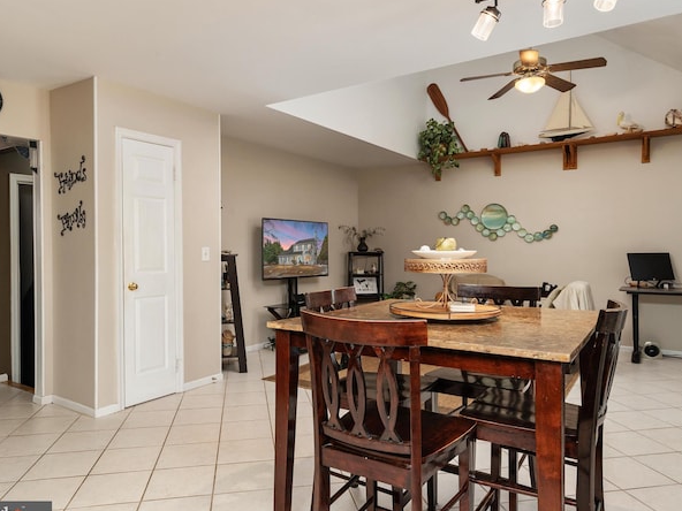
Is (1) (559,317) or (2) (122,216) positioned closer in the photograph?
(1) (559,317)

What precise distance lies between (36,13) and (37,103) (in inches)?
53.3

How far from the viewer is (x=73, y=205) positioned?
11.4 ft

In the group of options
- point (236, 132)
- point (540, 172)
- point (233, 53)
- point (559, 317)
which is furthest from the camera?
point (540, 172)

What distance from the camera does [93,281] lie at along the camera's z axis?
132 inches

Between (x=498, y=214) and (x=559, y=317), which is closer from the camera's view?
(x=559, y=317)

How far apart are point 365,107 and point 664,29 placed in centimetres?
276

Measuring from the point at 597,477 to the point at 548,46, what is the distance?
5516 mm

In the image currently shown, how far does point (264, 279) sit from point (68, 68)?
2901 millimetres

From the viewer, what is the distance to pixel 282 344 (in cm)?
187

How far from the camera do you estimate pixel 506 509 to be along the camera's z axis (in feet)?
7.25

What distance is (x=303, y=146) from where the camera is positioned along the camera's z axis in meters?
5.68

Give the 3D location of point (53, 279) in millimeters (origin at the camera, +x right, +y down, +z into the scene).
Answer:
(-2173, 178, 3636)

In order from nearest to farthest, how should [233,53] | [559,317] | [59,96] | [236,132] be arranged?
[559,317] < [233,53] < [59,96] < [236,132]

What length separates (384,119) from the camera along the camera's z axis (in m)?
5.72

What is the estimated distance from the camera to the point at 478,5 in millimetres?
2466

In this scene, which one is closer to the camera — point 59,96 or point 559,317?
point 559,317

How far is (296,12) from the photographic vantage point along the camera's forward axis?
2497mm

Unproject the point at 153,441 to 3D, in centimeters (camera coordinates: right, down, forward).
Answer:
(-114, 113, 293)

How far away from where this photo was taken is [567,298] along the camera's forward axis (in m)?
4.62

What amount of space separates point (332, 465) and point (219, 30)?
7.57 feet

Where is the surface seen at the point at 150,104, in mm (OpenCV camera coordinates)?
(-1456, -1157, 3686)

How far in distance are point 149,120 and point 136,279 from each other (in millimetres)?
1212
